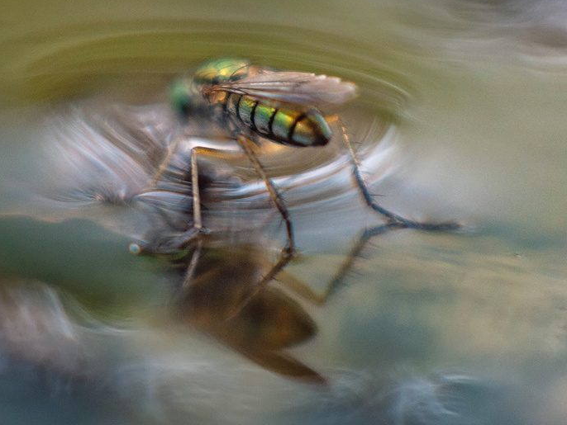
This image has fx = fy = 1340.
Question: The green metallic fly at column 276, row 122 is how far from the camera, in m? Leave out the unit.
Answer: 0.048

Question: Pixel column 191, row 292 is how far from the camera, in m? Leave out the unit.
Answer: 0.042

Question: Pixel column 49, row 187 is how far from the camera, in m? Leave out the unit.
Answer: 0.046

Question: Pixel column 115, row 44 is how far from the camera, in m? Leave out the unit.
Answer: 0.054

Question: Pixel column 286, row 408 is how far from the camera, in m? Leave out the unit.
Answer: 0.039

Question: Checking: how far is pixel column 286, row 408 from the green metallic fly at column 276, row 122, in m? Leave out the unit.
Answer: 0.012

